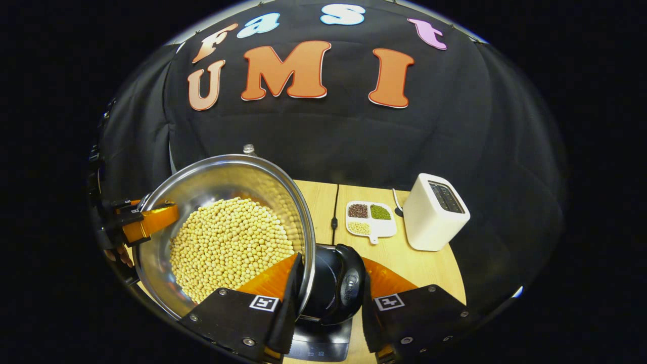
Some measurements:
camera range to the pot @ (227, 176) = 20.7cm
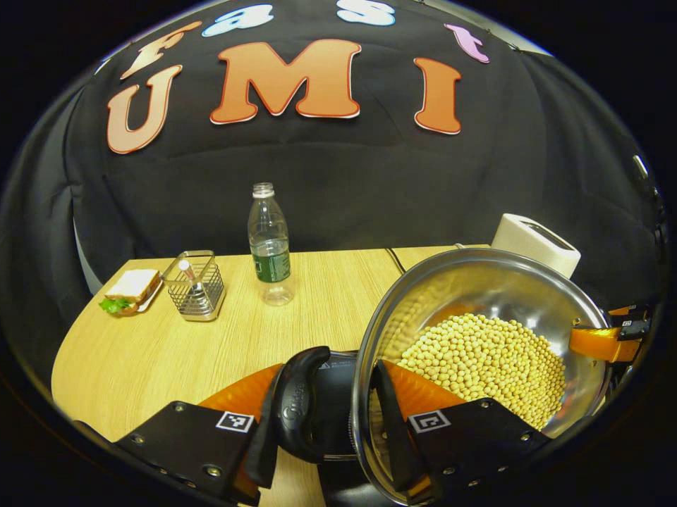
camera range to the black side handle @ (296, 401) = 8.5cm
